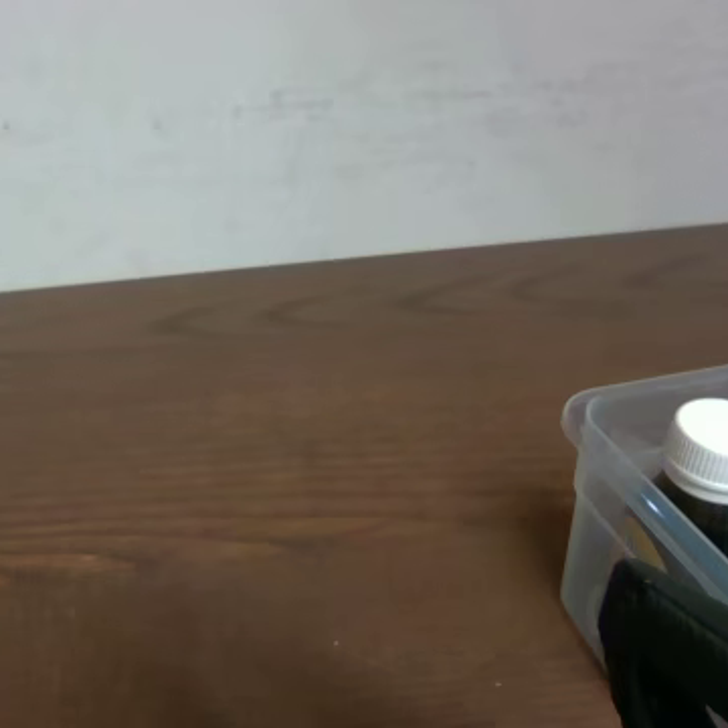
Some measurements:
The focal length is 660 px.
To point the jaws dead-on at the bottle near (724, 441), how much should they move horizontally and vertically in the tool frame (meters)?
Right 0.140 m, down 0.037 m.
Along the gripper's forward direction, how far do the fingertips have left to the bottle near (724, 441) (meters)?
Roughly 0.099 m.
